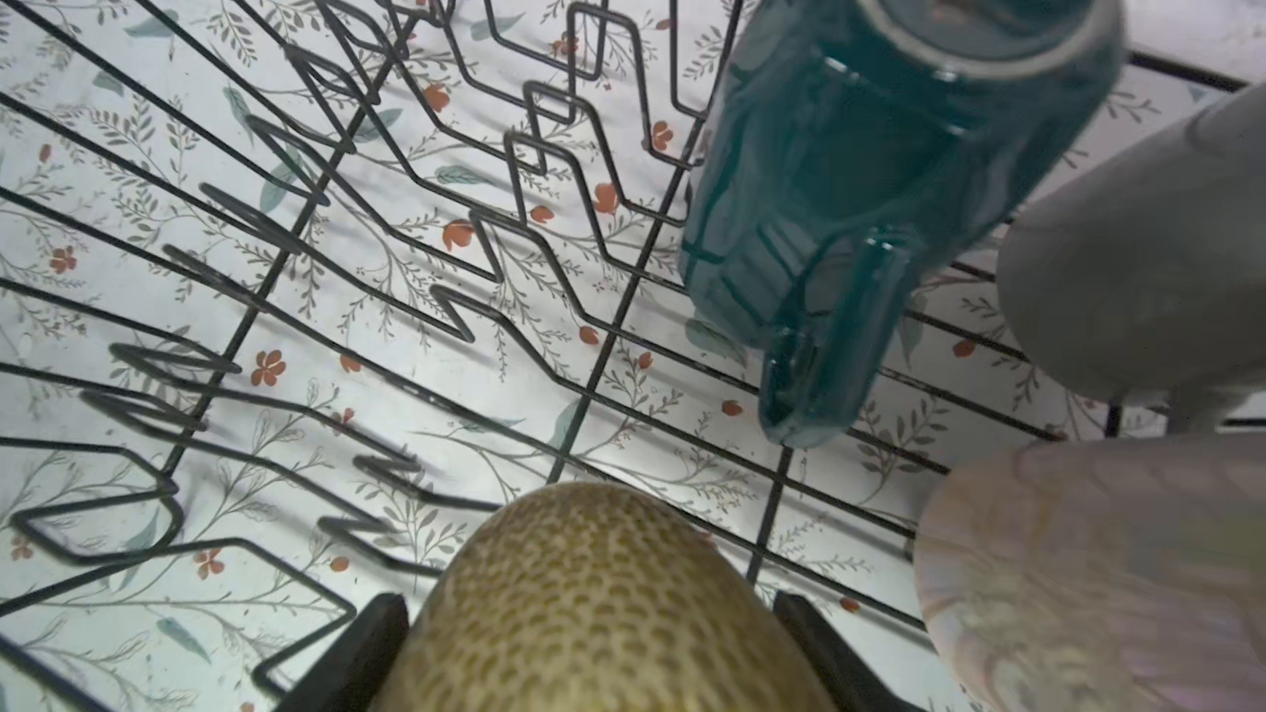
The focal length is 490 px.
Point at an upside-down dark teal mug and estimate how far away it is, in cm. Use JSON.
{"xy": [881, 147], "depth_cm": 9.9}
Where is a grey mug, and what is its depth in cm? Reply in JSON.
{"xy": [1146, 259], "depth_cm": 14.5}
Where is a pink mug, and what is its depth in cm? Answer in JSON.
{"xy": [1109, 600], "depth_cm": 10.6}
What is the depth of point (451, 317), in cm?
22.8
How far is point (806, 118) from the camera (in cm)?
10.5
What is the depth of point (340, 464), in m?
0.22
